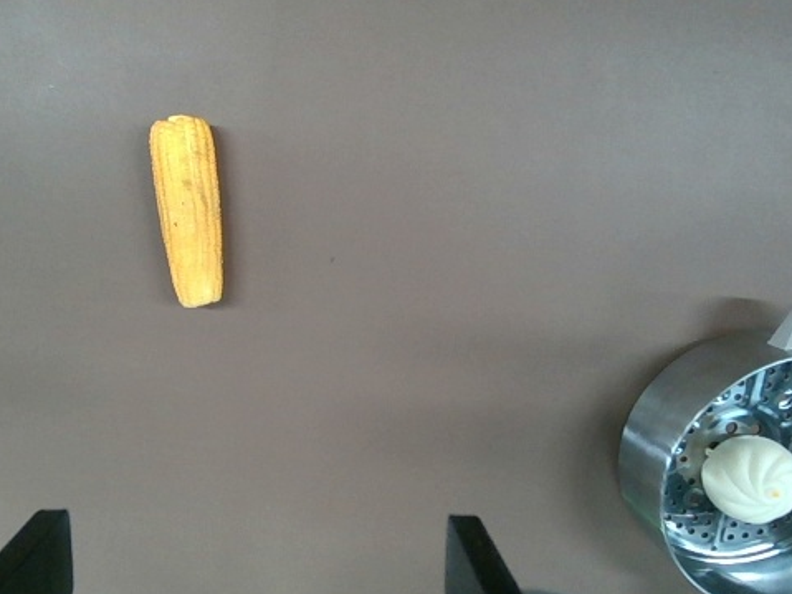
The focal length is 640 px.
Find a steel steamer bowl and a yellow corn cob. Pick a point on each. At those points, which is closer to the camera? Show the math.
Steel steamer bowl: pixel (741, 558), depth ≈ 61.3 cm
Yellow corn cob: pixel (179, 141), depth ≈ 50.3 cm
Depths: 50.3 < 61.3
Closer to the camera: yellow corn cob
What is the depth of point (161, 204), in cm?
51.9
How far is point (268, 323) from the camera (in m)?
0.58
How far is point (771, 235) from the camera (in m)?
0.56
